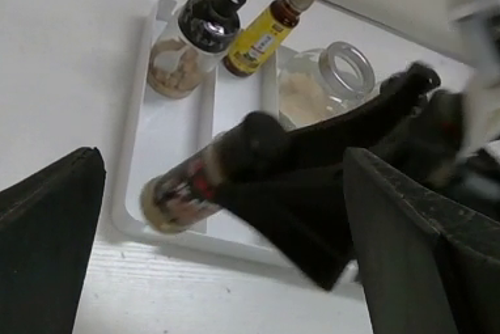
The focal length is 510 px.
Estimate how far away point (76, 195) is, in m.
0.126
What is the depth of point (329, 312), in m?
0.522
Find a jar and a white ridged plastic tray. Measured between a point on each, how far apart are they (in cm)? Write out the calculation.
Jar: pixel (323, 81), depth ≈ 55.2 cm
White ridged plastic tray: pixel (166, 130), depth ≈ 52.4 cm
Offset in the image plane ≈ 17.2 cm
Depth offset = 55.2 - 52.4 = 2.8 cm
Distance = sqrt(offset in the image plane^2 + depth offset^2) = sqrt(17.2^2 + 2.8^2) = 17.4 cm
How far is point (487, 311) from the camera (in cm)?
6.5
